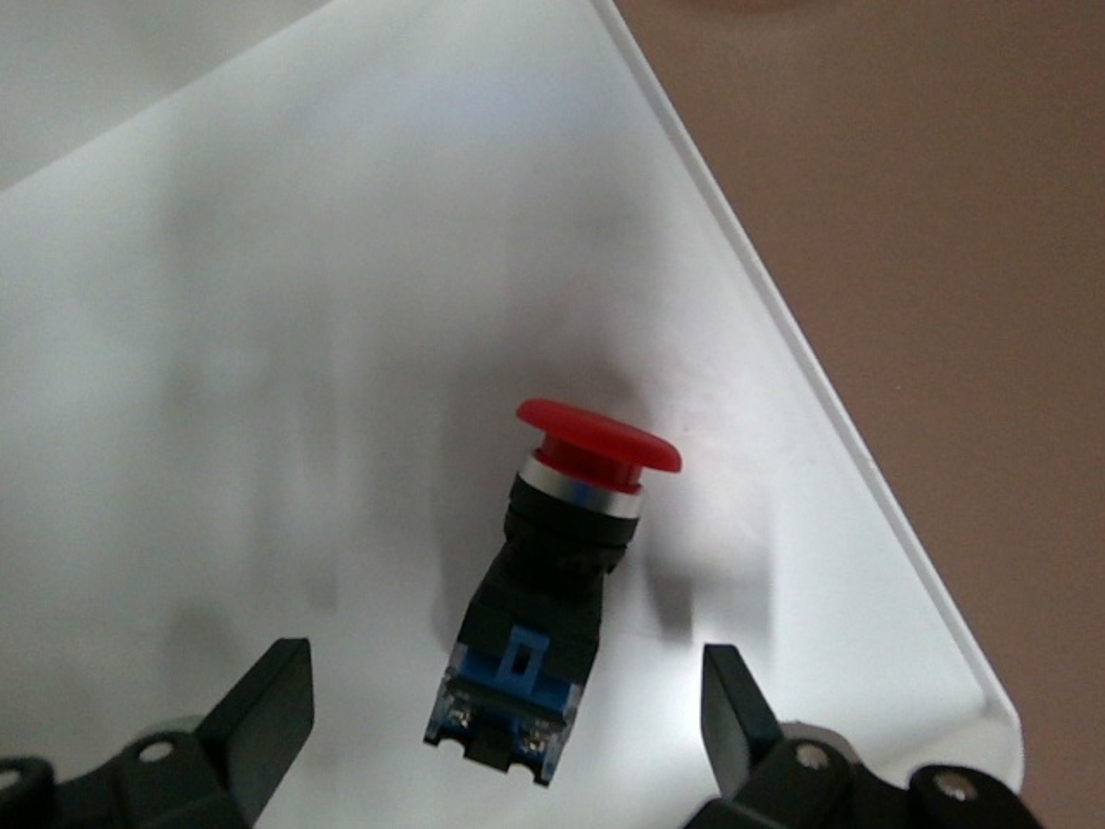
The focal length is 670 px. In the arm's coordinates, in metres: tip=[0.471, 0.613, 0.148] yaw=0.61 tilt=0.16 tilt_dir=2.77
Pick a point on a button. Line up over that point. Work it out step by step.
Button: pixel (563, 577)
Going straight down, the gripper lands at: (512, 660)
Error right in the picture ≈ 0.014 m
Error up in the picture ≈ 0.025 m
Picture right, in the arm's axes = (cos(yaw), sin(yaw)) = (cos(0.61), sin(0.61)) = (0.820, 0.573)
Picture up, in the arm's axes = (-sin(yaw), cos(yaw)) = (-0.573, 0.820)
Move = error right * picture right + error up * picture up = 0.014 * (0.820, 0.573) + 0.025 * (-0.573, 0.820) = (-0.003, 0.029) m
Goal = tip + move = (0.471, 0.613) + (-0.003, 0.029) = (0.468, 0.642) m
Length of the move = sqrt((-0.003)^2 + 0.029^2) = 0.029 m
Already lined up (within 0.02 m)? 0.029 >= 0.02, so no
